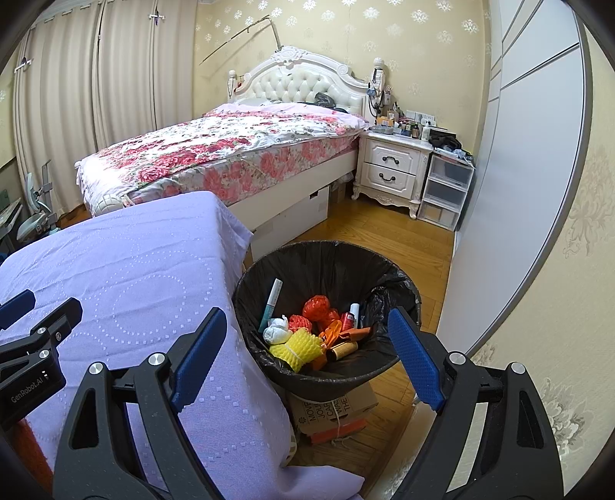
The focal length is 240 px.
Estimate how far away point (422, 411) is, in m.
0.53
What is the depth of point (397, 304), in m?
0.36
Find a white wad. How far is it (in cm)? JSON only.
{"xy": [277, 332], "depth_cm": 33.3}
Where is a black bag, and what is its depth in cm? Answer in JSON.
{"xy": [327, 265], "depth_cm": 44.3}
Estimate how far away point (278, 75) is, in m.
1.95
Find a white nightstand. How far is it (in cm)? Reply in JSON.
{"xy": [391, 169], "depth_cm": 154.9}
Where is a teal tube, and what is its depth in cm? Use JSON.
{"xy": [271, 303], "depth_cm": 38.5}
